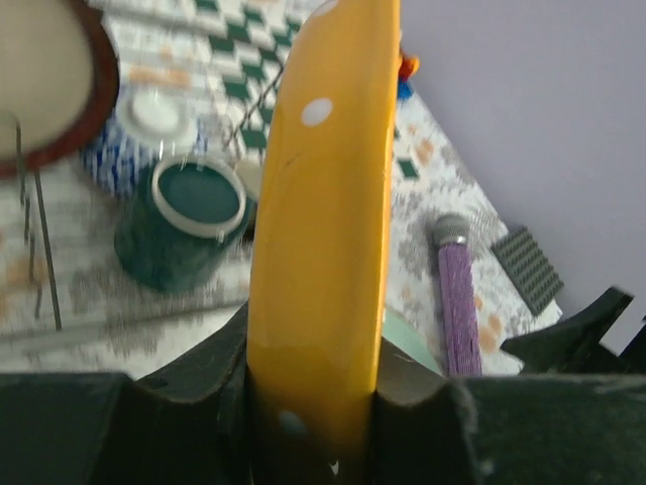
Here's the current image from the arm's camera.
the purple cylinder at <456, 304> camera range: 0.544 m.
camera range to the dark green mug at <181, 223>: 0.286 m.
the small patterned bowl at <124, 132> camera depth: 0.344 m.
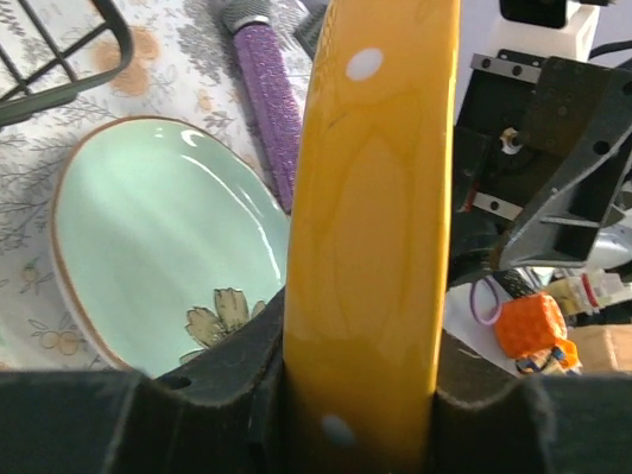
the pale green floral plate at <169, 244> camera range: 0.346 m.
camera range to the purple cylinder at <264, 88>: 0.478 m.
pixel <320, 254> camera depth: 0.079 m.
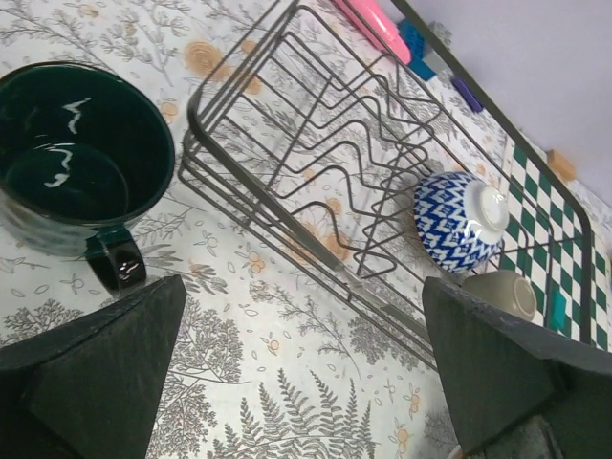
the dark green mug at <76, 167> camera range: 0.274 m.
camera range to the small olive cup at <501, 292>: 0.406 m.
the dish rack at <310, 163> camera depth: 0.401 m.
